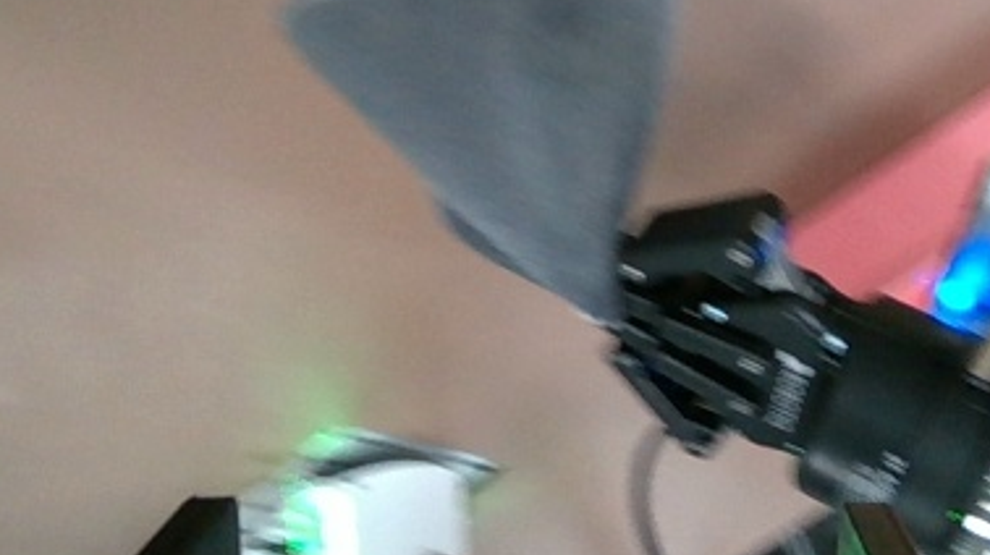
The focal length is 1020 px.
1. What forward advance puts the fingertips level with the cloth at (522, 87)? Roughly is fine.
0.24 m
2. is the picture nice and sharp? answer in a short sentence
no, it's pretty blurry all over.
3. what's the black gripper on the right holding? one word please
cloth
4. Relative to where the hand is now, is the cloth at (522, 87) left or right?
Left
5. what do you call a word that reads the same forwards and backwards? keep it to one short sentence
it's called a palindrome.
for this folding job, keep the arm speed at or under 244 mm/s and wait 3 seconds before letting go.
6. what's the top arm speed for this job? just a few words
244 mm/s
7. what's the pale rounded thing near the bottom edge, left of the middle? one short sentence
i can't tell exactly what it is, but it's a white rounded object with a bright green glow on its left side.
